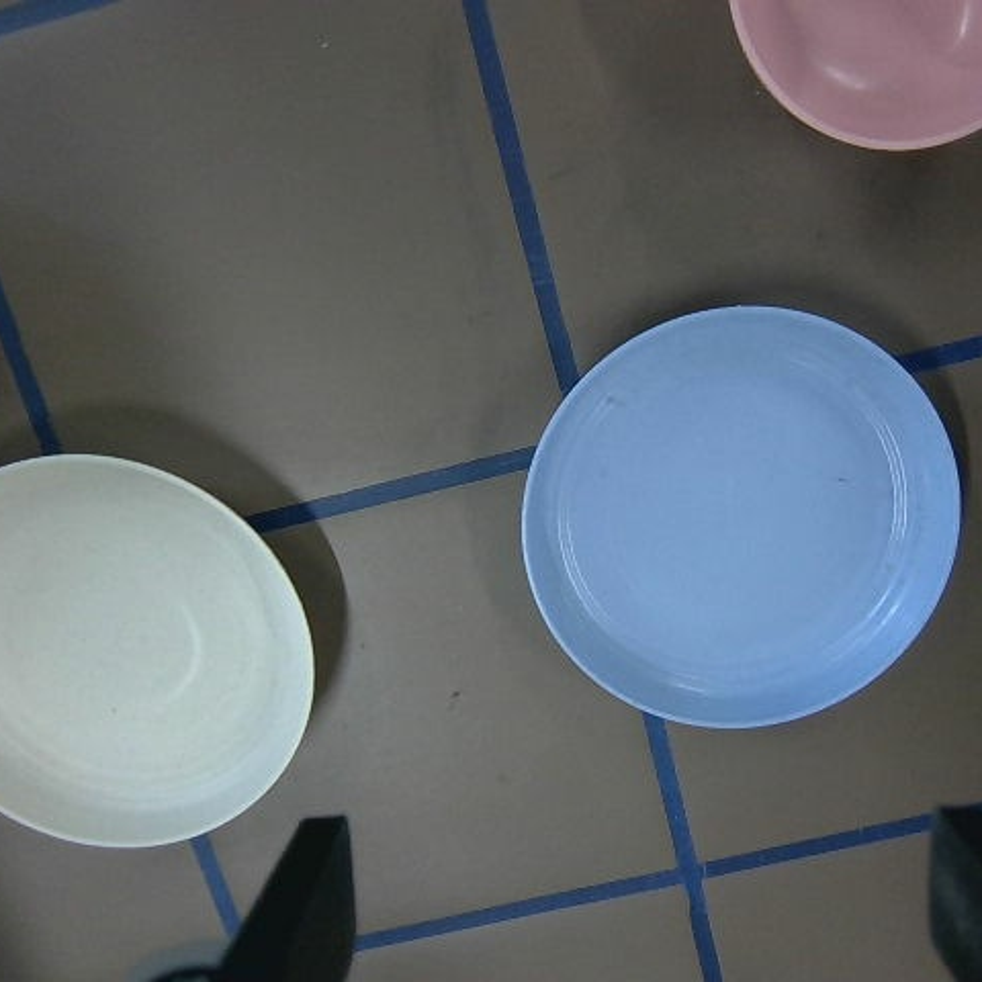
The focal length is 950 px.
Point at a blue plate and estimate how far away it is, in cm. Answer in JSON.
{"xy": [745, 496], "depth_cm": 45.7}
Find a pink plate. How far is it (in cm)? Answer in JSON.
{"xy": [880, 72], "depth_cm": 40.7}
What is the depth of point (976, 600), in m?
0.47
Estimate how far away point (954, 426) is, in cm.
45.3
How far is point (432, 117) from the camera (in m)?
0.42
